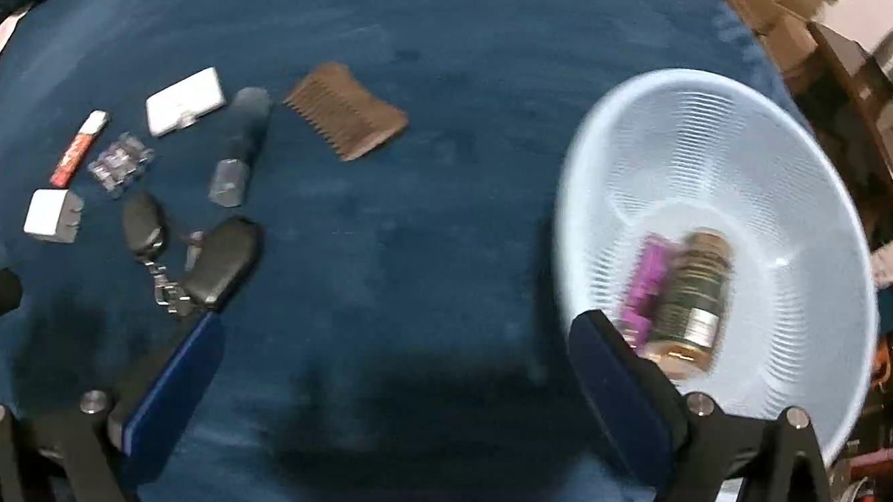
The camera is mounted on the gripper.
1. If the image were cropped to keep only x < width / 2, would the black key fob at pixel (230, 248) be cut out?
No.
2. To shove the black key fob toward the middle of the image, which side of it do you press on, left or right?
Left.
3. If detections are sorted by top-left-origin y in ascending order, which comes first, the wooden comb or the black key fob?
The wooden comb.
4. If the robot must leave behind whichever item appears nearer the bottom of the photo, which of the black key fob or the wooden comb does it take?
The wooden comb.
